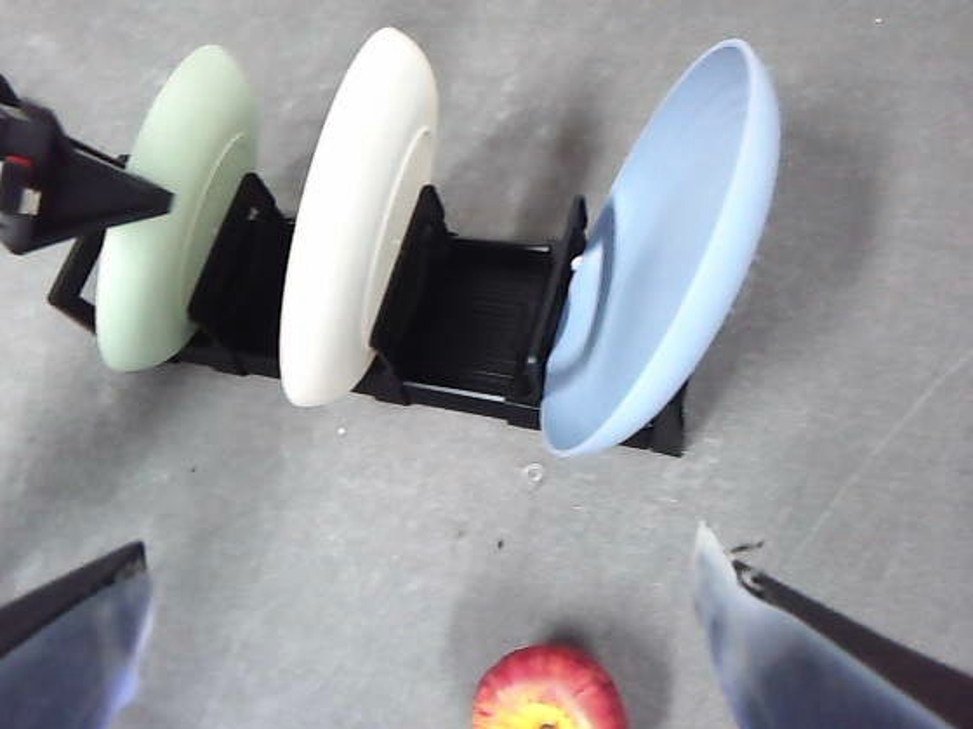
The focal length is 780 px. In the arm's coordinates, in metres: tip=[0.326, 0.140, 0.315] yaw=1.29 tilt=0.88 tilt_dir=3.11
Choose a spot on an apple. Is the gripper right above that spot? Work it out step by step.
Apple: pixel (546, 710)
Where the gripper would land: (581, 717)
Offset right in the picture ≈ -0.014 m
Offset up in the picture ≈ 0.003 m
Picture right, in the arm's axes = (cos(yaw), sin(yaw)) = (cos(1.29), sin(1.29)) = (0.277, 0.961)
Picture up, in the arm's axes = (-sin(yaw), cos(yaw)) = (-0.961, 0.277)
Move = offset right * picture right + offset up * picture up = -0.014 * (0.277, 0.961) + 0.003 * (-0.961, 0.277) = (-0.007, -0.013) m
New position = tip + move = (0.326, 0.140) + (-0.007, -0.013) = (0.319, 0.127) m
Length of the move = sqrt((-0.007)^2 + (-0.013)^2) = 0.015 m
Lined up (within 0.02 m)? 0.015 < 0.02, so yes
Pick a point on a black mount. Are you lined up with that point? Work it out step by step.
Black mount: pixel (469, 316)
Where the gripper would land: (581, 717)
Offset right in the picture ≈ -0.055 m
Offset up in the picture ≈ 0.240 m
Picture right, in the arm's axes = (cos(yaw), sin(yaw)) = (cos(1.29), sin(1.29)) = (0.277, 0.961)
Picture up, in the arm's axes = (-sin(yaw), cos(yaw)) = (-0.961, 0.277)
Move = offset right * picture right + offset up * picture up = -0.055 * (0.277, 0.961) + 0.240 * (-0.961, 0.277) = (-0.246, 0.014) m
New position = tip + move = (0.326, 0.140) + (-0.246, 0.014) = (0.080, 0.154) m
Length of the move = sqrt((-0.246)^2 + 0.014^2) = 0.246 m
Lined up (within 0.02 m)? 0.246 >= 0.02, so no
